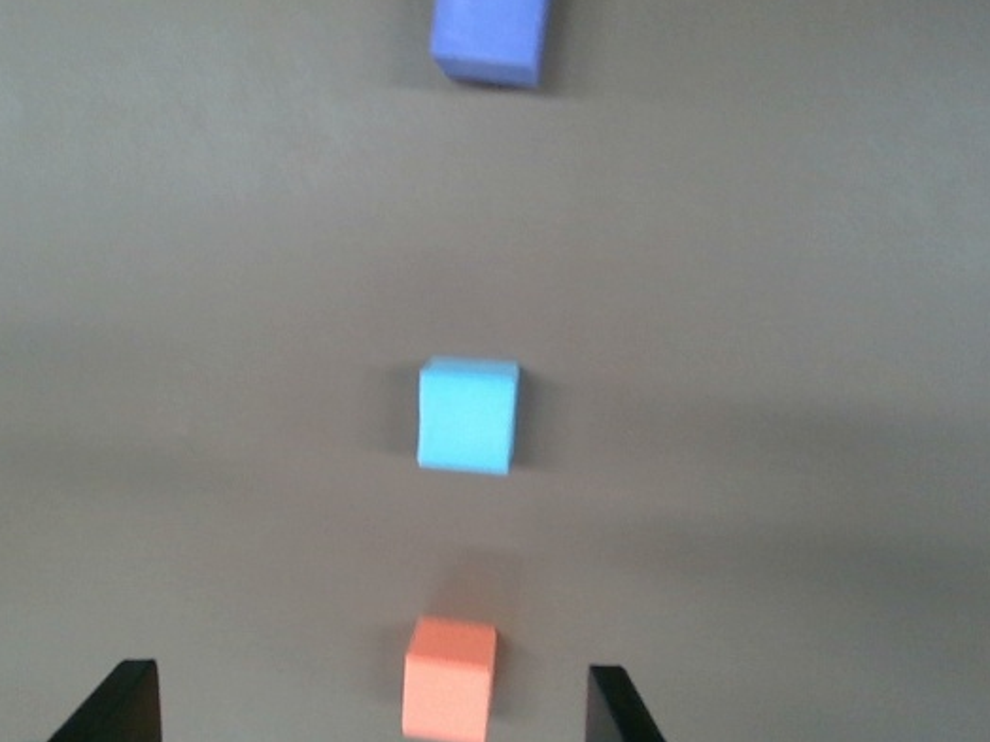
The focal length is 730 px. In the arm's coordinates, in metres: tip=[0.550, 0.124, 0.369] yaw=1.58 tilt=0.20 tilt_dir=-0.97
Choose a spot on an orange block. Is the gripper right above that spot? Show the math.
Orange block: at (450, 680)
Going straight down, the gripper lands at: (489, 400)
Offset right in the picture ≈ -0.025 m
Offset up in the picture ≈ -0.206 m
Picture right, in the arm's axes = (cos(yaw), sin(yaw)) = (cos(1.58), sin(1.58)) = (-0.009, 1.000)
Picture up, in the arm's axes = (-sin(yaw), cos(yaw)) = (-1.000, -0.009)
Move = offset right × picture right + offset up × picture up = -0.025 × (-0.009, 1.000) + (-0.206) × (-1.000, -0.009) = (0.206, -0.023) m
New position = tip + move = (0.550, 0.124) + (0.206, -0.023) = (0.756, 0.101) m
Distance to move = √(0.206² + (-0.023)²) = 0.207 m
Lined up (within 0.02 m)? 0.207 ≥ 0.02, so no
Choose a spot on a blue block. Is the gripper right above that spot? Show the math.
Blue block: at (467, 414)
Going straight down, the gripper lands at: (489, 400)
Offset right in the picture ≈ -0.013 m
Offset up in the picture ≈ -0.010 m
Picture right, in the arm's axes = (cos(yaw), sin(yaw)) = (cos(1.58), sin(1.58)) = (-0.009, 1.000)
Picture up, in the arm's axes = (-sin(yaw), cos(yaw)) = (-1.000, -0.009)
Move = offset right × picture right + offset up × picture up = -0.013 × (-0.009, 1.000) + (-0.010) × (-1.000, -0.009) = (0.010, -0.013) m
New position = tip + move = (0.550, 0.124) + (0.010, -0.013) = (0.560, 0.111) m
Distance to move = √(0.010² + (-0.013)²) = 0.016 m
Lined up (within 0.02 m)? 0.016 < 0.02, so yes
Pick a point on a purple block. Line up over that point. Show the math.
Purple block: at (490, 17)
Going straight down, the gripper lands at: (489, 400)
Offset right in the picture ≈ -0.001 m
Offset up in the picture ≈ 0.219 m
Picture right, in the arm's axes = (cos(yaw), sin(yaw)) = (cos(1.58), sin(1.58)) = (-0.009, 1.000)
Picture up, in the arm's axes = (-sin(yaw), cos(yaw)) = (-1.000, -0.009)
Move = offset right × picture right + offset up × picture up = -0.001 × (-0.009, 1.000) + 0.219 × (-1.000, -0.009) = (-0.219, -0.003) m
New position = tip + move = (0.550, 0.124) + (-0.219, -0.003) = (0.331, 0.121) m
Distance to move = √((-0.219)² + (-0.003)²) = 0.219 m
Lined up before moving (within 0.02 m)? 0.219 ≥ 0.02, so no
